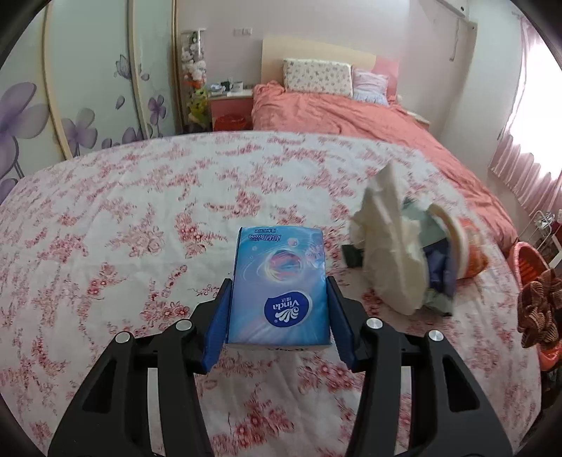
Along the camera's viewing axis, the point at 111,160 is 0.288 m out.
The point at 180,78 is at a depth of 1.637 m.
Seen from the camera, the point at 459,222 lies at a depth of 0.163 m.
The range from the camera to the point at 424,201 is 0.255 m.
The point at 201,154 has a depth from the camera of 0.294 m.
